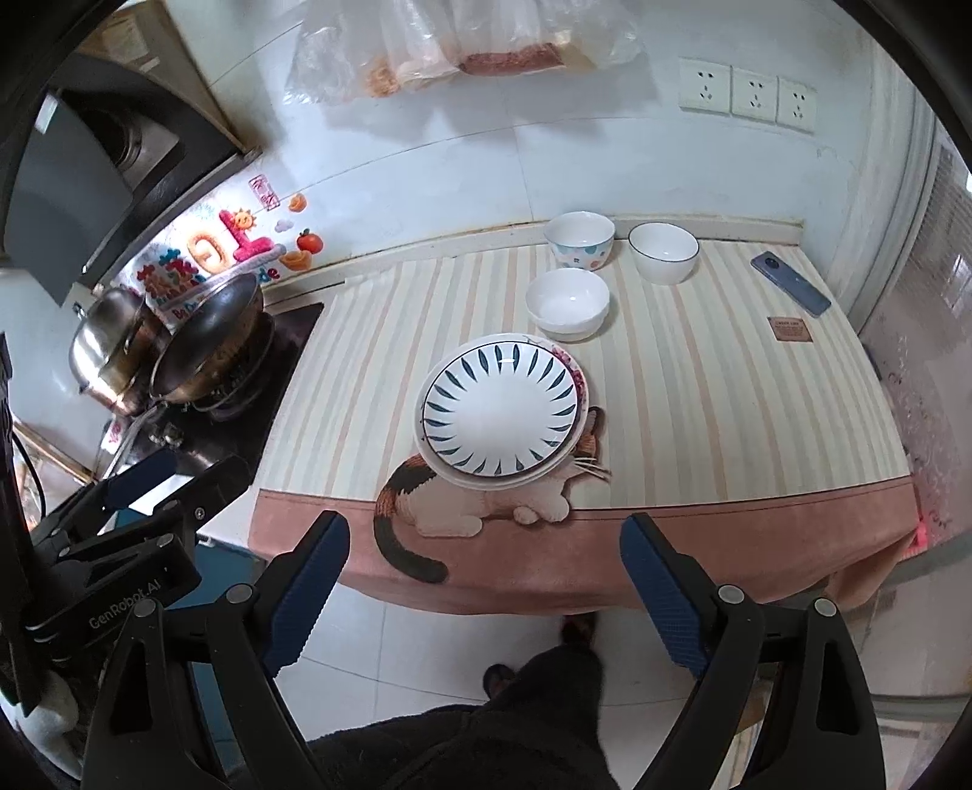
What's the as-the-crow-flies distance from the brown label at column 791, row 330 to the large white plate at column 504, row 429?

Looks like 447 millimetres.

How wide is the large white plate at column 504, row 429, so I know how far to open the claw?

Close to 196 millimetres.

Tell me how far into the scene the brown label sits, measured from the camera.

The depth is 403 millimetres.

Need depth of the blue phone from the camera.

It's 446 millimetres away.

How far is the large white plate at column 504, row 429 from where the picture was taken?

421 millimetres or so.

